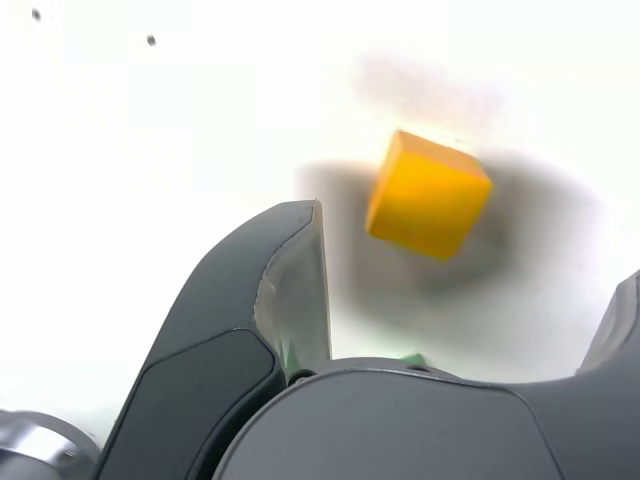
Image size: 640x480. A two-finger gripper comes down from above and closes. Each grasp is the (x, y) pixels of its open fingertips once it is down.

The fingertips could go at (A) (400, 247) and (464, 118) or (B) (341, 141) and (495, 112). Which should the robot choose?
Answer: A

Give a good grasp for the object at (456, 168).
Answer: [[377, 252], [458, 98]]

